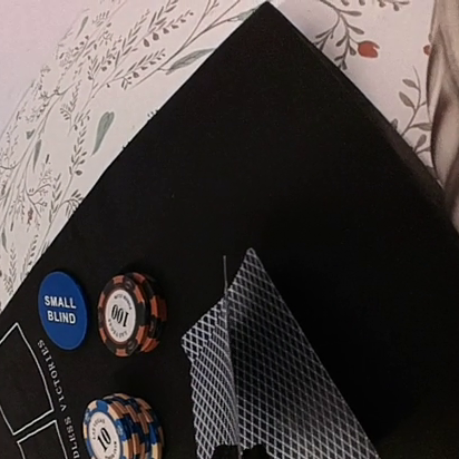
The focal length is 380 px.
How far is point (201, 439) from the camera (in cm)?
15.0
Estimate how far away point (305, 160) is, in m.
0.131
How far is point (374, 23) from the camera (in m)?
0.123
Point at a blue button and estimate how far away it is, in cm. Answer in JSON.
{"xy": [61, 300], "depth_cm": 21.3}
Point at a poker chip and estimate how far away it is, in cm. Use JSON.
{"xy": [130, 303], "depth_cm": 17.2}
